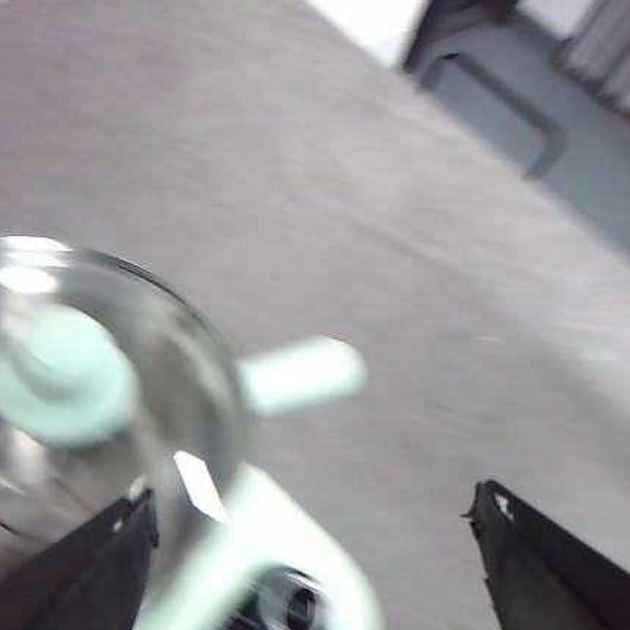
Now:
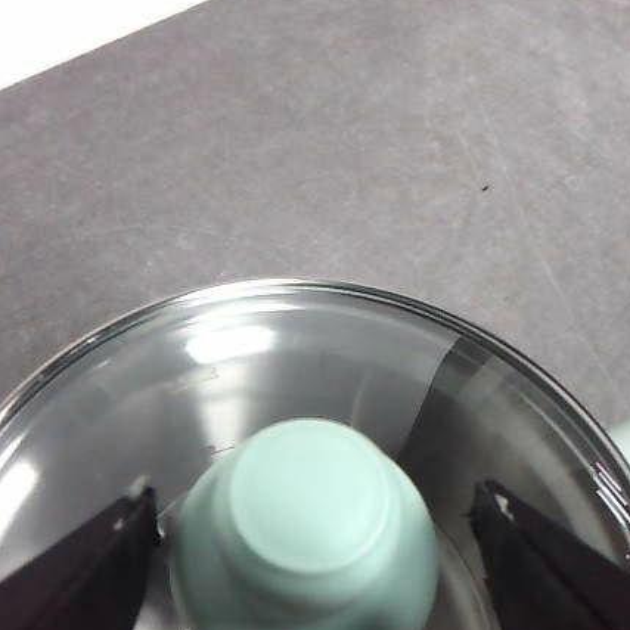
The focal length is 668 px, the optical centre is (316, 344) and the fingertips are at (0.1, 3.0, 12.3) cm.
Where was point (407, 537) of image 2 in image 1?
[114, 374]
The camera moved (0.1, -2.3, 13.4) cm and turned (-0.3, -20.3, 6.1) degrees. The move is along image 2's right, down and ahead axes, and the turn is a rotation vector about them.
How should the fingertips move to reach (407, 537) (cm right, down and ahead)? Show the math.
Same point in image 1: (114, 374)
Lens distortion: small
Corrected for the turn = (114, 374) rotated by (0.3, 20.3, -6.1) degrees = (360, 377)
Shift in y = 377 − 537 = -160 px
Pixels from centre = 377 − 344 = 33 px
Depth = (focal length × move down − pixels from centre × move ahead) ÷ shift = (668 × (-2.3) − 33 × 13.4) ÷ (-160) = (-1536.4 − 442.2) ÷ (-160) = -1978.6 ÷ (-160) = 12.4 cm
Right of the camera = (x − centre x) × depth ÷ focal length = (407 − 316) × 12.4 ÷ 668 = 1.7 cm
Down from the camera = (y − centre y) × depth ÷ focal length = (537 − 344) × 12.4 ÷ 668 = 3.6 cm
From the fingertips = (right, down, depth) − fingertips = (1.7, 3.6, 12.4) − (0.1, 3.0, 12.3) = (1.6, 0.6, 0.1) cm
Would the fingertips close on that exact spot? yes
